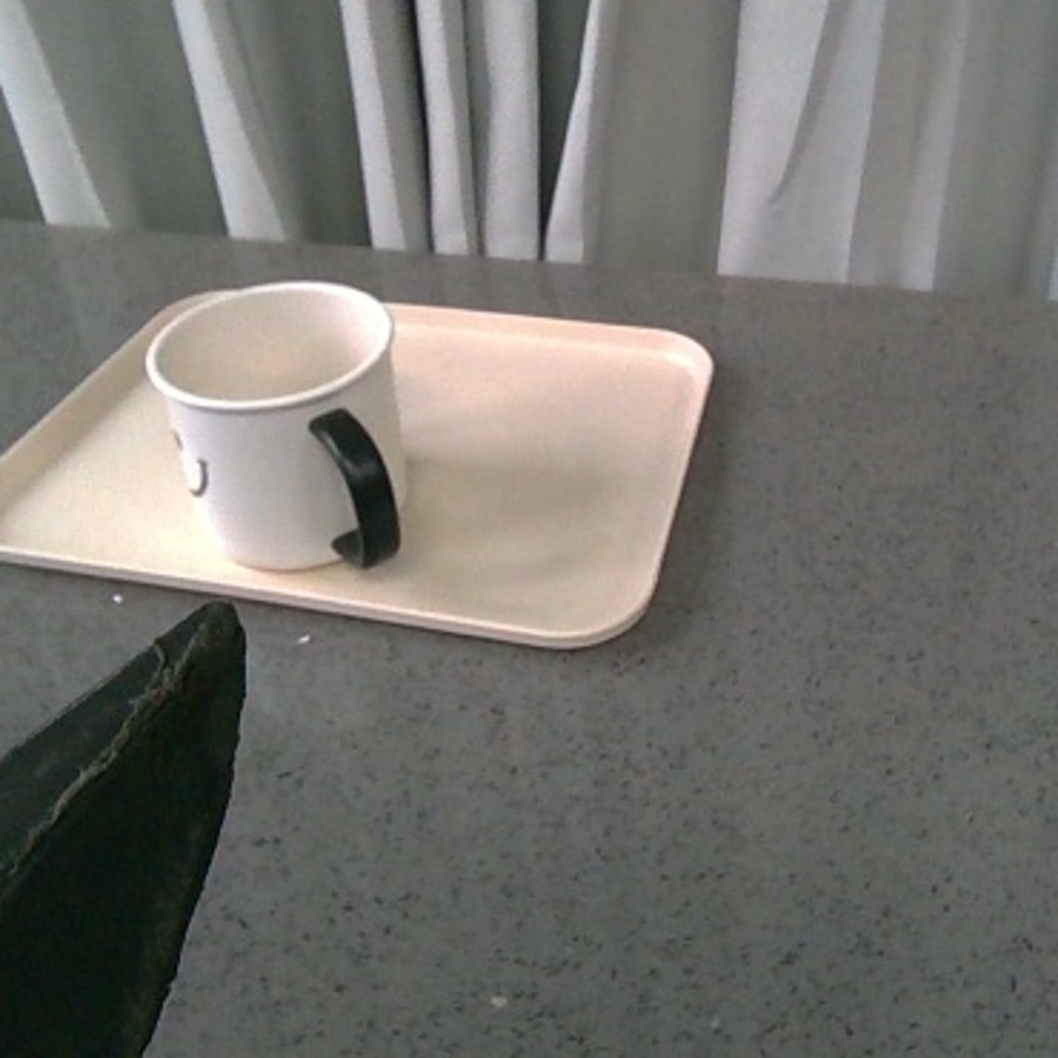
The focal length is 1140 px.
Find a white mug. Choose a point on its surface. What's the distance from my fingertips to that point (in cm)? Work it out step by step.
Where the fingertips would meet: at (713, 640), depth ≈ 10.0 cm
White mug: at (270, 373), depth ≈ 49.5 cm
Forward = object depth − fingertip depth = 49.5 − 10.0 = 39.5 cm
Right of the fingertips ≈ -16.2 cm
Down from the fingertips ≈ -2.8 cm
Distance = √(forward² + right² + down²) = √(39.5² + (-16.2)² + (-2.8)²) = 42.8 cm
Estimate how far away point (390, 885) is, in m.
0.346
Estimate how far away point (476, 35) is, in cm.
62.9
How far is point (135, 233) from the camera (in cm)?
75.2
